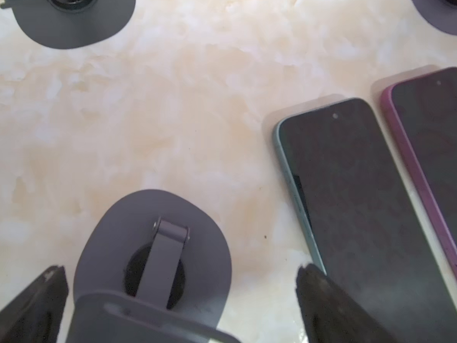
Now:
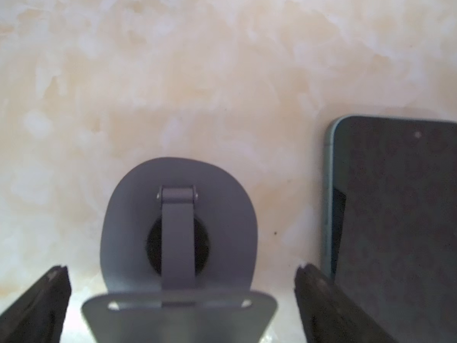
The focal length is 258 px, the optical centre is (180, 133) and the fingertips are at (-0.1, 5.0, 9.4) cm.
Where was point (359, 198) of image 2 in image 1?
[310, 174]
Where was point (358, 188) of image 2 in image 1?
[308, 167]
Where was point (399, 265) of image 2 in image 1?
[360, 217]
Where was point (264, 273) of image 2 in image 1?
[269, 275]
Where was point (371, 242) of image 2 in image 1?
[332, 207]
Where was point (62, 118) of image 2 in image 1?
[39, 214]
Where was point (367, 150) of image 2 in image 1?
[306, 140]
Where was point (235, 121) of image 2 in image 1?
[200, 155]
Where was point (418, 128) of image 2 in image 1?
[333, 111]
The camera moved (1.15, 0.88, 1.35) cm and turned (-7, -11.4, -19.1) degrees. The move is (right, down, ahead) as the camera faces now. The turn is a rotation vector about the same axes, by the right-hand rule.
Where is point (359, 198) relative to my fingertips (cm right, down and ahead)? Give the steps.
Same point in image 1: (310, 174)
Lens distortion: small
Corrected for the turn = (310, 174) rotated by (7, 11.4, 19.1) degrees = (359, 199)
Shift in y = 199 − 198 = 1 px, too small to triangulate
Estimated depth ≈ 12.8 cm
Right of the camera ≈ 8.9 cm
Down from the camera ≈ 3.0 cm
Offset = (right, down, depth) − fingertips = (8.9, 3.0, 12.8) − (-0.1, 5.0, 9.4) = (9.0, -2.0, 3.4) cm
Between the fingers? no
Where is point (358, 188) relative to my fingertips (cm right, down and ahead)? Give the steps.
Same point in image 1: (308, 167)
Lens distortion: small, but non-square pixels can throw off triangulation
Estimated depth ≈ 12.8 cm
Right of the camera ≈ 8.9 cm
Down from the camera ≈ 2.5 cm
Offset = (right, down, depth) − fingertips = (8.9, 2.5, 12.8) − (-0.1, 5.0, 9.4) = (9.0, -2.5, 3.4) cm
Between the fingers? no
